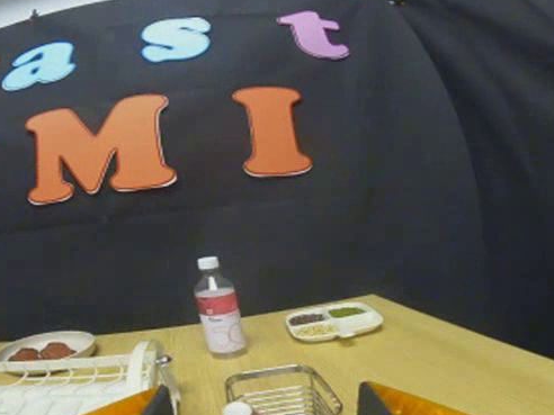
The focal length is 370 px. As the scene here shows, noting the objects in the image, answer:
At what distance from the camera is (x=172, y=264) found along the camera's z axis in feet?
2.481

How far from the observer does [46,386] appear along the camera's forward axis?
38.0 centimetres

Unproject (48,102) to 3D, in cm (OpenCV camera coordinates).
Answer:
(-54.9, -32.6, 75.8)

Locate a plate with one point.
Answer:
(47, 353)

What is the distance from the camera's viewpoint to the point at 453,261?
0.875 m

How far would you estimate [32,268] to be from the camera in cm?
69.6

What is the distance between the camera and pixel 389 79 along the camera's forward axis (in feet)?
3.034

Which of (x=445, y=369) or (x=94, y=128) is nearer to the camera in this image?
(x=445, y=369)

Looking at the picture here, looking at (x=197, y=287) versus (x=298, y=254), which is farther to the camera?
(x=298, y=254)

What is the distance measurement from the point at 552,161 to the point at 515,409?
741mm

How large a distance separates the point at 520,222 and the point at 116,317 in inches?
39.74

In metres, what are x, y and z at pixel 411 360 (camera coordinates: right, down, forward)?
(0.171, 0.209, 0.397)

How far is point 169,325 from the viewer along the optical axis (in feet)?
2.409

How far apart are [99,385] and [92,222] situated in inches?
17.93

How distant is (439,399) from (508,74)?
35.76 inches

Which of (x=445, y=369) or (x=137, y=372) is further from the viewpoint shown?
(x=445, y=369)

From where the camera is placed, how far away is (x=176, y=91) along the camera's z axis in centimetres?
81.6

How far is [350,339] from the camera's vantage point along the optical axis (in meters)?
0.513
